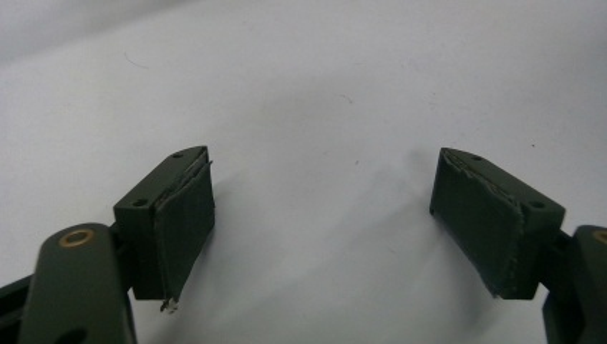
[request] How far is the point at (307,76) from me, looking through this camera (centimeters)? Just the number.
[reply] 13.5
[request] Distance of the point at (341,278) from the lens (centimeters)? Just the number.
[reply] 9.6
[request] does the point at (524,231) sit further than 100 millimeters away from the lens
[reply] no
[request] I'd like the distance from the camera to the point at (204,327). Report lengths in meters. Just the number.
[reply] 0.089
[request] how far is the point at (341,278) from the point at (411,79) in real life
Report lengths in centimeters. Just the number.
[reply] 9.1
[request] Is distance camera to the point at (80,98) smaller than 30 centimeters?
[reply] yes
